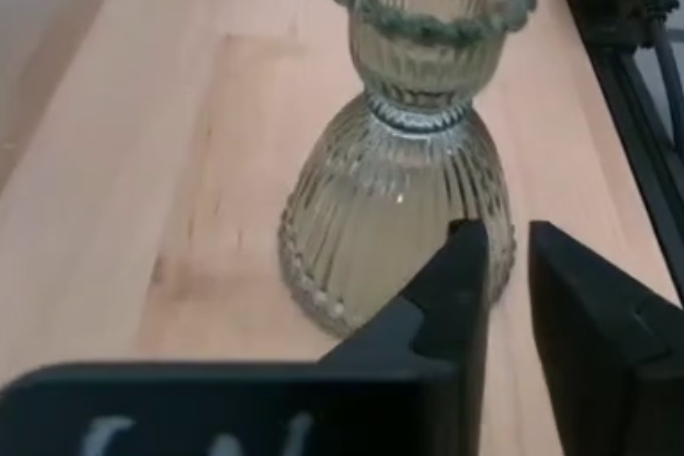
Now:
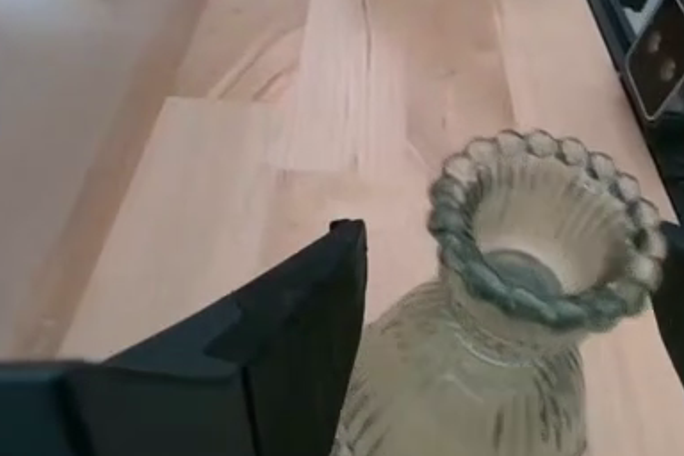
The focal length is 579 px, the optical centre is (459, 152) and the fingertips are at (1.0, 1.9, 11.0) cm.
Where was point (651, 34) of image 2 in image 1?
out of view
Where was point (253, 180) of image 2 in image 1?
[198, 43]
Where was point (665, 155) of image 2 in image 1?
[590, 26]
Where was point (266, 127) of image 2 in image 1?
[212, 1]
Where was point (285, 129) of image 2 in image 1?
[230, 3]
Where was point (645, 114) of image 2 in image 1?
out of view
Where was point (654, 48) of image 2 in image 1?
out of view
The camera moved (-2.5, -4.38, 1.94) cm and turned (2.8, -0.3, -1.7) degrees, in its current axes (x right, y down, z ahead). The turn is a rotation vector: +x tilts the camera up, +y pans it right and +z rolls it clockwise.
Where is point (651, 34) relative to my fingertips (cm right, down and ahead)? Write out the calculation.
In image 1: out of view, so can't triangulate
Depth ≈ 25.0 cm
Right of the camera = (x − centre x) × depth / focal length = (651 − 459) × 25.0 / 579 = 8.3 cm
Down from the camera = (y − centre y) × depth / focal length = (34 − 152) × 25.0 / 579 = -5.1 cm
Offset = (right, down, depth) − fingertips = (8.3, -5.1, 25.0) − (1.0, 1.9, 11.0) = (7.3, -7.0, 14.0) cm
Between the fingers? no
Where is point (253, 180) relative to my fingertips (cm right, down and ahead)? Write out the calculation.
In image 1: (198, 43)
Lens distortion: small
Without the rotation = (198, 43) rotated by (-2.8, 0.3, 1.7) degrees = (207, 65)
Shift in y = 65 − 180 = -115 px
Pixels from centre = 65 − 152 = -87 px
Depth = (focal length × move down − pixels from centre × move ahead) / shift = (579 × (-4.38) − (-87) × 1.94) / (-115) = (-2536.02 − (-168.78)) / (-115) = -2367.24 / (-115) = 20.6 cm
Right of the camera = (x − centre x) × depth / focal length = (253 − 459) × 20.6 / 579 = -7.3 cm
Down from the camera = (y − centre y) × depth / focal length = (180 − 152) × 20.6 / 579 = 1.0 cm
Offset = (right, down, depth) − fingertips = (-7.3, 1.0, 20.6) − (1.0, 1.9, 11.0) = (-8.3, -0.9, 9.6) cm
Between the fingers? no
